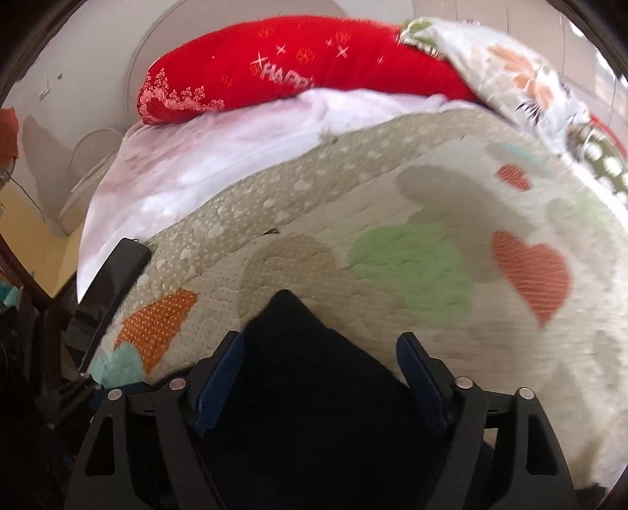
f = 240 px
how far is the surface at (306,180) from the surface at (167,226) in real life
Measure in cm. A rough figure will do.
17

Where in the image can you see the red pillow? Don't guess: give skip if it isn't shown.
(283,79)

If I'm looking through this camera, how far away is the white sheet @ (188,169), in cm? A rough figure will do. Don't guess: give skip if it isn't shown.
33

